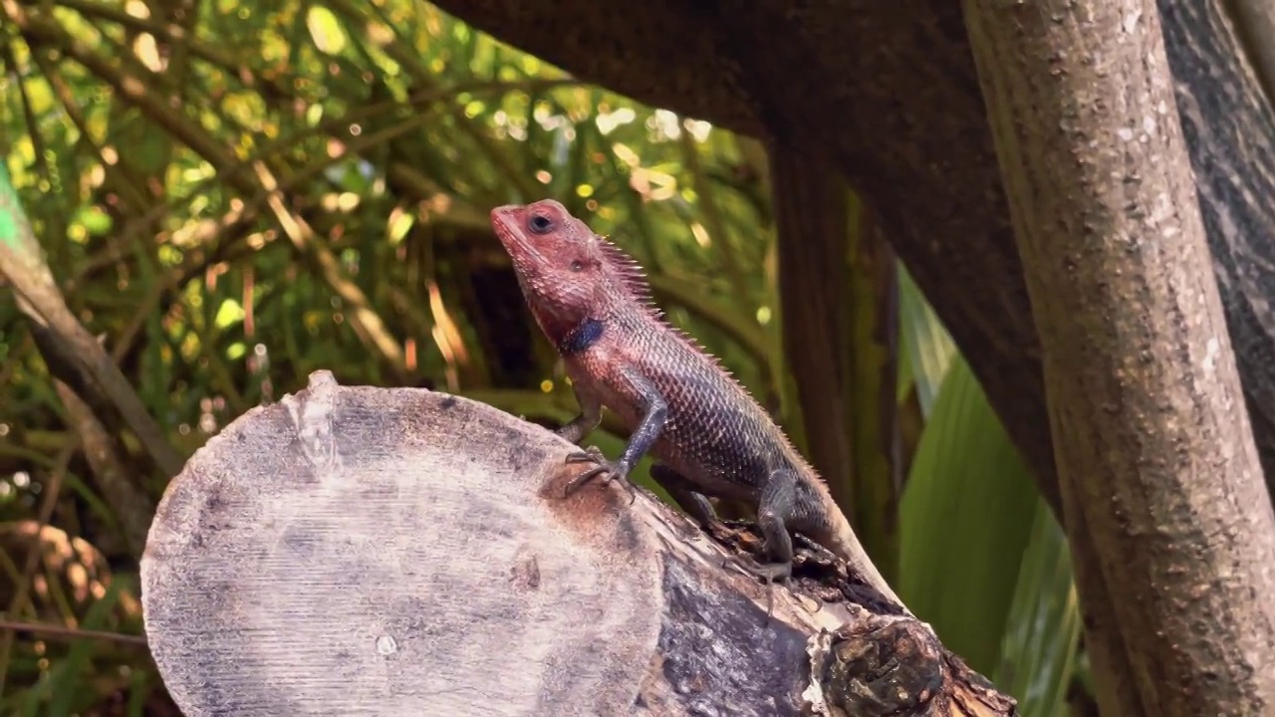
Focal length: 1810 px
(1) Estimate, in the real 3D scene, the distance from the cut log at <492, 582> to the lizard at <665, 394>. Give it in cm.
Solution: The lizard at <665, 394> lies at a distance from the cut log at <492, 582> of about 10.5 centimeters.
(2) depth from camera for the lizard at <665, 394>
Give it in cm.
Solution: In this image, the depth of the lizard at <665, 394> is roughly 44.0 centimeters.
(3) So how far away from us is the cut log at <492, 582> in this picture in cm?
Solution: Seen from the camera, the cut log at <492, 582> lies at a depth of 34.7 centimeters.
